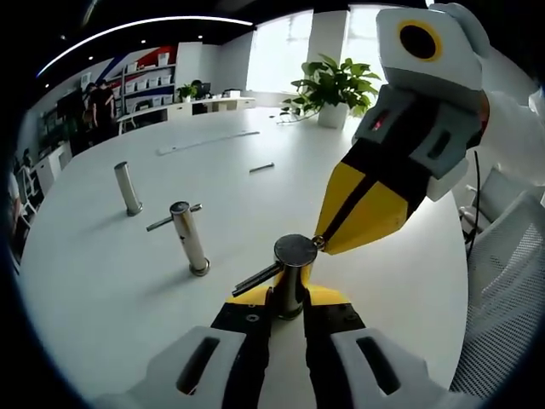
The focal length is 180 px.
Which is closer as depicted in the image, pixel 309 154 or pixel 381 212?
pixel 381 212

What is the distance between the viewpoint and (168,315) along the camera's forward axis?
0.310 feet

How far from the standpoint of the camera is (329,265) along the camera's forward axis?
0.153 m

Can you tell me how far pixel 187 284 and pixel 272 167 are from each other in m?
0.234

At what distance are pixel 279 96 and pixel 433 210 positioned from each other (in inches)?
137.36

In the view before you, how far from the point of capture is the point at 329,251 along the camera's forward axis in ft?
0.294

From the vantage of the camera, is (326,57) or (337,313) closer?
(337,313)

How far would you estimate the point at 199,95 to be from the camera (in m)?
2.748

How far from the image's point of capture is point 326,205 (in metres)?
0.099

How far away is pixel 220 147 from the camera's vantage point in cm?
37.3

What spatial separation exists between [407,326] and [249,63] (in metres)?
4.722

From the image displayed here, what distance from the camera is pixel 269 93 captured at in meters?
3.131

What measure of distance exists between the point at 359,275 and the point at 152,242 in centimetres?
20.3

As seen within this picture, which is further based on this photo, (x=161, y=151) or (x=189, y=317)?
(x=161, y=151)

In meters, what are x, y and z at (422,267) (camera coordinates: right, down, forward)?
(0.159, 0.068, 0.153)

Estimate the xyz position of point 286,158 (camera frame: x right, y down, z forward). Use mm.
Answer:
(6, -99, 350)

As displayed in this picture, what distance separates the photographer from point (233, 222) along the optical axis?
0.609 ft
